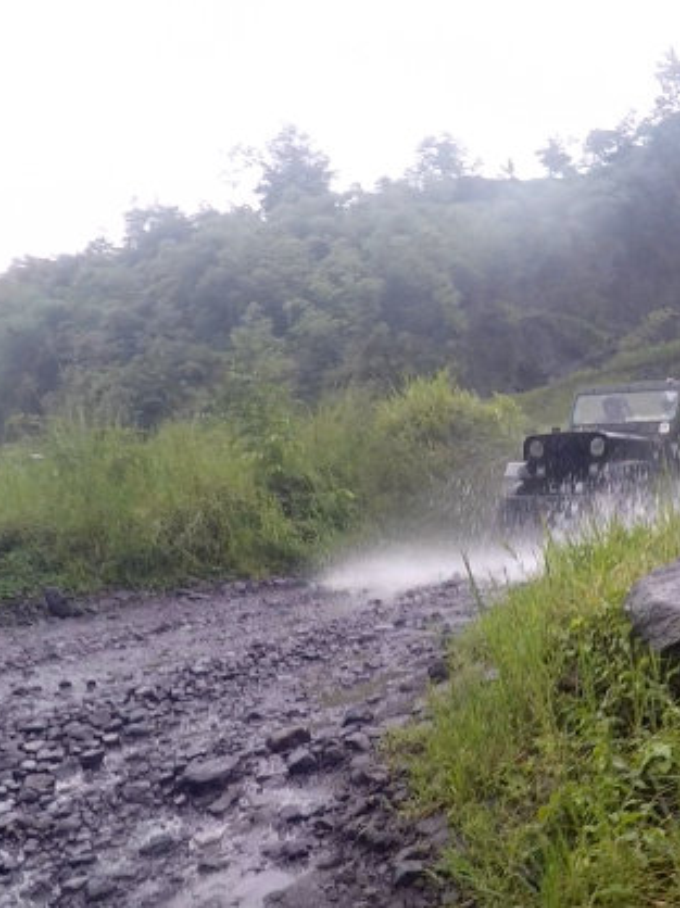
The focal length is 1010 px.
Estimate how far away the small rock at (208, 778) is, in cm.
387.9
